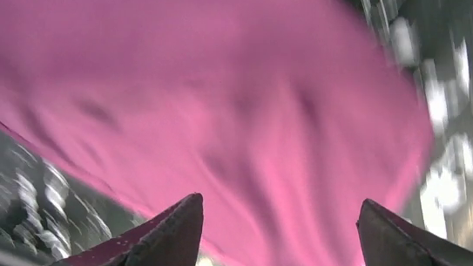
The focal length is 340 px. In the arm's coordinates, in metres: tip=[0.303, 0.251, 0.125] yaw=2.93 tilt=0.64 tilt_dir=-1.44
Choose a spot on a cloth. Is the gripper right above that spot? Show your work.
Cloth: pixel (167, 74)
Going straight down, the gripper lands at: (314, 147)
Gap right in the picture ≈ -0.115 m
Gap up in the picture ≈ 0.054 m
Picture right, in the arm's axes = (cos(yaw), sin(yaw)) = (cos(2.93), sin(2.93)) = (-0.978, 0.210)
Picture up, in the arm's axes = (-sin(yaw), cos(yaw)) = (-0.210, -0.978)
Move = gap right · picture right + gap up · picture up = -0.115 · (-0.978, 0.210) + 0.054 · (-0.210, -0.978) = (0.101, -0.077) m
Target = tip + move = (0.303, 0.251) + (0.101, -0.077) = (0.404, 0.174) m
Distance to move = √(0.101² + (-0.077)²) = 0.127 m
Lined up (within 0.02 m)? 0.127 ≥ 0.02, so no
